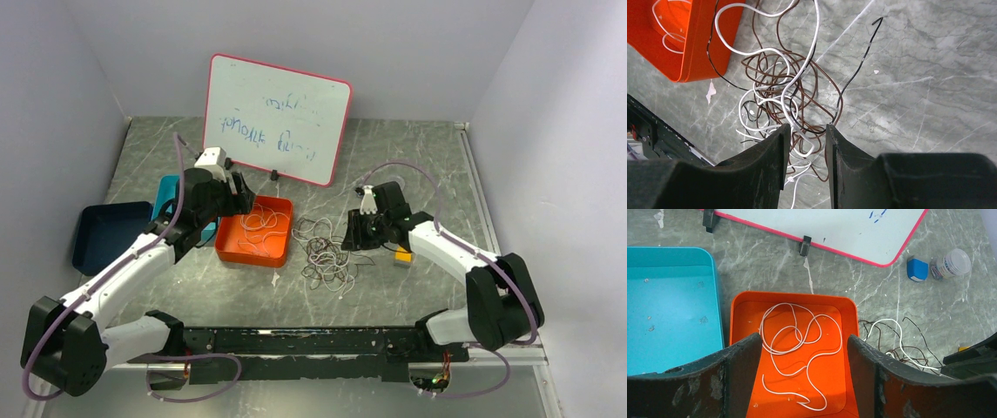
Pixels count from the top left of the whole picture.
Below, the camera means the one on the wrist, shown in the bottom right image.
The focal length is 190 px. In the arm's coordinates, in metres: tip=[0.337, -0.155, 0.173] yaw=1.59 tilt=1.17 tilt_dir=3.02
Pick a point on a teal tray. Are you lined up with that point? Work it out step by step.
Teal tray: pixel (671, 304)
Spot straight below the gripper: (774, 350)
Error right in the picture: about -0.150 m
Error up in the picture: about 0.058 m
Picture right, in the arm's axes = (cos(yaw), sin(yaw)) = (cos(1.59), sin(1.59)) = (-0.019, 1.000)
Picture up, in the arm's axes = (-sin(yaw), cos(yaw)) = (-1.000, -0.019)
Move = error right * picture right + error up * picture up = -0.150 * (-0.019, 1.000) + 0.058 * (-1.000, -0.019) = (-0.055, -0.151) m
Goal = tip + move = (0.337, -0.155) + (-0.055, -0.151) = (0.282, -0.306) m
Distance to move = sqrt((-0.055)^2 + (-0.151)^2) = 0.161 m
Lined up (within 0.02 m)? 0.161 >= 0.02, so no
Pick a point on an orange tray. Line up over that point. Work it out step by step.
Orange tray: pixel (793, 294)
Spot straight below the gripper: (774, 350)
Error right in the picture: about 0.012 m
Error up in the picture: about 0.075 m
Picture right, in the arm's axes = (cos(yaw), sin(yaw)) = (cos(1.59), sin(1.59)) = (-0.019, 1.000)
Picture up, in the arm's axes = (-sin(yaw), cos(yaw)) = (-1.000, -0.019)
Move = error right * picture right + error up * picture up = 0.012 * (-0.019, 1.000) + 0.075 * (-1.000, -0.019) = (-0.075, 0.011) m
Goal = tip + move = (0.337, -0.155) + (-0.075, 0.011) = (0.262, -0.144) m
Distance to move = sqrt((-0.075)^2 + 0.011^2) = 0.076 m
Lined up already (within 0.02 m)? 0.076 >= 0.02, so no
